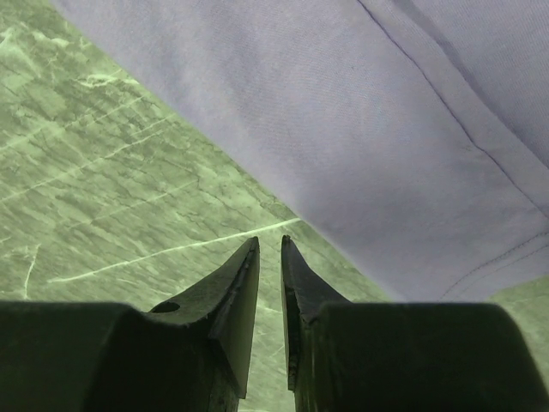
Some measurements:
Is distance camera to pixel (187, 302) smaller than 4 centimeters?
Answer: No
What's the distance from my viewpoint to pixel (20, 90)? Round it.
Answer: 18 centimeters
What's the depth to pixel (210, 250)? Round it.
Answer: 22 centimeters
How far does the camera sit from pixel (422, 201)? Round it.
Answer: 17 centimeters
Please report the distance between the lens and pixel (480, 249). Round it.
Answer: 18 centimeters
Which is the closer of the two, pixel (39, 50) or pixel (92, 296)?
Answer: Pixel (39, 50)
